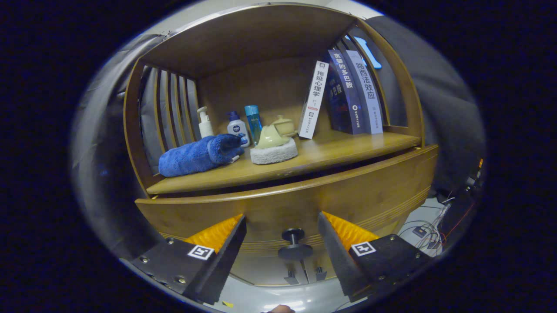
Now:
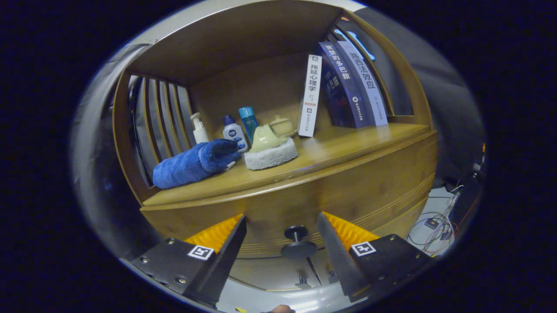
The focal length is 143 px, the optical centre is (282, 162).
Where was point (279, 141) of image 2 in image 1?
[282, 140]
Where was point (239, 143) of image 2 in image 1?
[242, 139]
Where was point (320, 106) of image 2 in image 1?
[321, 111]
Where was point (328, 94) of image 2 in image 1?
[330, 100]
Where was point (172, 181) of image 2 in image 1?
[178, 170]
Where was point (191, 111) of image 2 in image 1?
[198, 104]
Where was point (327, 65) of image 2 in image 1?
[333, 73]
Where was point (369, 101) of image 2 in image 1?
[368, 110]
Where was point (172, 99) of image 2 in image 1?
[181, 91]
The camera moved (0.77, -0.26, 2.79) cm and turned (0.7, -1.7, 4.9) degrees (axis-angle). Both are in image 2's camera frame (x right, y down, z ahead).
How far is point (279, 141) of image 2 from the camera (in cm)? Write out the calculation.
In image 1: (282, 140)
Lens distortion: small
Without the rotation = (282, 140) rotated by (-0.7, 1.7, -4.9) degrees = (284, 142)
Shift in x = 284 − 279 = 5 px, too small to triangulate
Estimated depth ≈ 18.9 cm
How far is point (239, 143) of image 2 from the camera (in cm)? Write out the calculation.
In image 1: (242, 139)
Lens distortion: small
Without the rotation = (242, 139) rotated by (-0.7, 1.7, -4.9) degrees = (245, 144)
Shift in x = 245 − 239 = 6 px, too small to triangulate
Estimated depth ≈ 42.1 cm
